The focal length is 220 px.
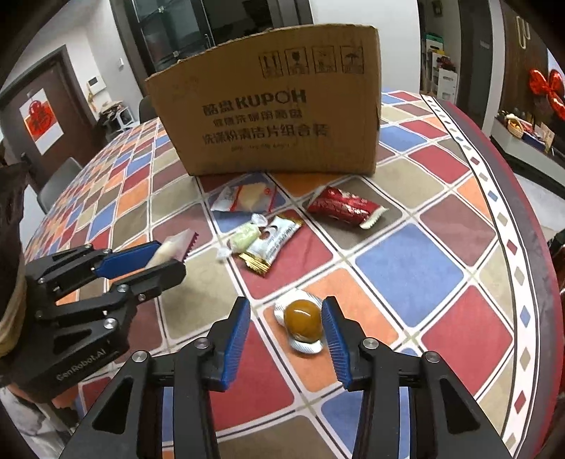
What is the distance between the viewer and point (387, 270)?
0.472 feet

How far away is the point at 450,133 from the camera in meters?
0.249

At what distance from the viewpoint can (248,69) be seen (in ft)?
0.443

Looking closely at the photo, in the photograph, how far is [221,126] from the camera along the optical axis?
19.0cm

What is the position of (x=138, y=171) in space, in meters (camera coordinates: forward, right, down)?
(0.345, -0.295, -0.143)

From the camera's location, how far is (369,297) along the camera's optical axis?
5.33 inches

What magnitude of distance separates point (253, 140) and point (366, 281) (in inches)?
6.55

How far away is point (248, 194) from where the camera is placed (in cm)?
20.6

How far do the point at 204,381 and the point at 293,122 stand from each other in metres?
0.196

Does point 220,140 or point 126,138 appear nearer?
point 220,140

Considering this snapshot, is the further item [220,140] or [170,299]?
[220,140]

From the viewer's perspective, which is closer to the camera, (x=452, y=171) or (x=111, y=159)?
(x=452, y=171)

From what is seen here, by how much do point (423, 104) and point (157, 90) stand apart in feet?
1.635

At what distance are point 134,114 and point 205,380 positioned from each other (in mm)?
2444

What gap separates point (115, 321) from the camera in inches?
2.93

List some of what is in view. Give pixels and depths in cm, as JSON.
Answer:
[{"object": "table", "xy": [406, 261], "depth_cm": 14.5}, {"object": "yellow-brown wrapped snack", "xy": [303, 320], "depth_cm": 12.1}]

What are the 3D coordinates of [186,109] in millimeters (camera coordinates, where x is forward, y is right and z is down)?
(175, -102, -137)

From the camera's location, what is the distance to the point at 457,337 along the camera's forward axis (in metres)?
0.102
